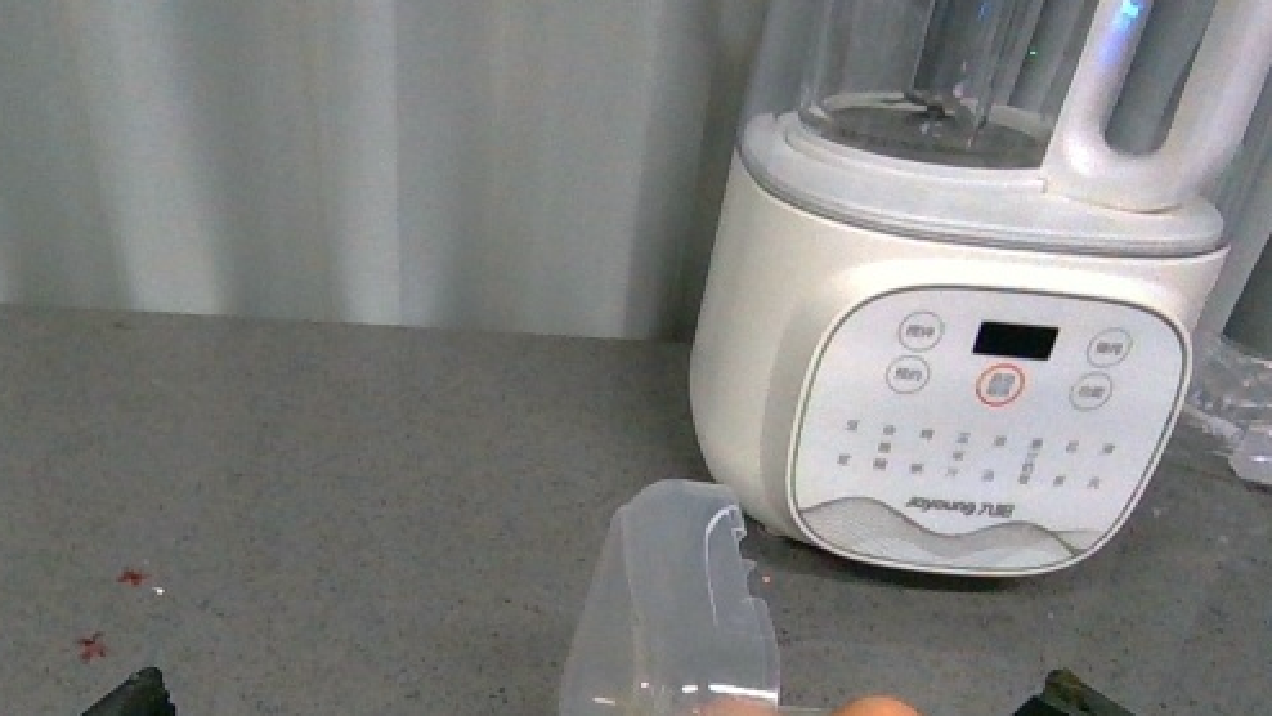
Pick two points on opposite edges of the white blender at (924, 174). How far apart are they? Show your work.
Real span ≈ 20.0 cm
Edges: (740, 136), (1221, 237)
Span in the image = √((1221 - 740)² + (237 - 136)²) = 491 px
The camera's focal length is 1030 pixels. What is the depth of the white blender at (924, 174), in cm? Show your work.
Depth = focal length × real span / span in the image = 1030 × 20.0 / 491 = 42.0 cm
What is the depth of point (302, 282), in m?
0.707
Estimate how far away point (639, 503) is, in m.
0.282
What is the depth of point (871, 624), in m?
0.463
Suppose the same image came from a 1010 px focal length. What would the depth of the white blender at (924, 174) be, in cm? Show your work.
Depth = focal length × real span / span in the image = 1010 × 20.0 / 491 = 41.1 cm
